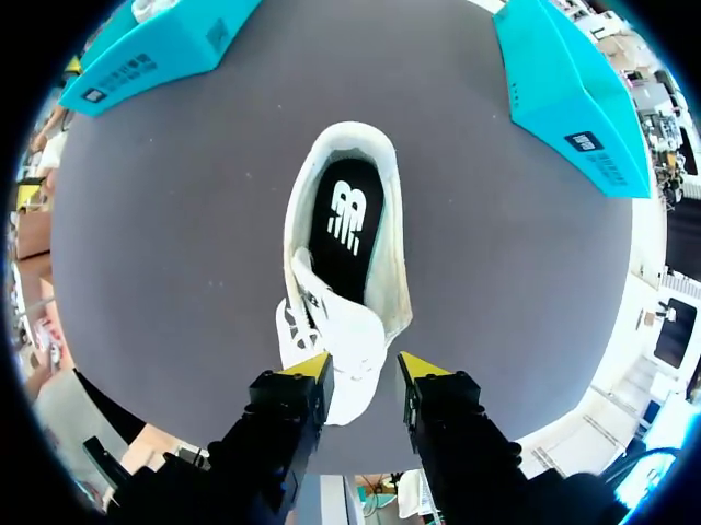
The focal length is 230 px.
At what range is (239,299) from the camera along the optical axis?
0.228 meters

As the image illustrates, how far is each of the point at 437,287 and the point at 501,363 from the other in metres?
0.191

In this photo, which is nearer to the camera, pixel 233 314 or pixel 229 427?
pixel 233 314

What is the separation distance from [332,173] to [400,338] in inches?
7.65

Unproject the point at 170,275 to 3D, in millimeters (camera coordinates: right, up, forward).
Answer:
(-240, -7, 209)

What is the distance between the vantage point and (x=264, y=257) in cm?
22.4

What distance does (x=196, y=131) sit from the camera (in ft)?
0.594

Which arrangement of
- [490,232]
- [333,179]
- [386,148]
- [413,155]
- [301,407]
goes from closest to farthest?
[301,407]
[386,148]
[333,179]
[413,155]
[490,232]

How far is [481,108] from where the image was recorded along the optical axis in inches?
8.70

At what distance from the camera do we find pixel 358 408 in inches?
8.11

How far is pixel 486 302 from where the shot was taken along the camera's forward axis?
0.271 m

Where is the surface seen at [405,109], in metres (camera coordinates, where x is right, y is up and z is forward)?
(0.045, 0.180, 0.212)

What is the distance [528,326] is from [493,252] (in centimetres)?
15.5

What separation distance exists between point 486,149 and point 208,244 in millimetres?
349

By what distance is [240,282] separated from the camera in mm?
225

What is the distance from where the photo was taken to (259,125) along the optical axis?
0.194 metres

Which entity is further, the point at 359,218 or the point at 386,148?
the point at 359,218

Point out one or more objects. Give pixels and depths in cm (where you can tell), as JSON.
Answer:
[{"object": "shoe", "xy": [378, 264]}, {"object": "raised tongue", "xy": [342, 322], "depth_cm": 13.0}, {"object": "black insole", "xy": [348, 219], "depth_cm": 18.9}]
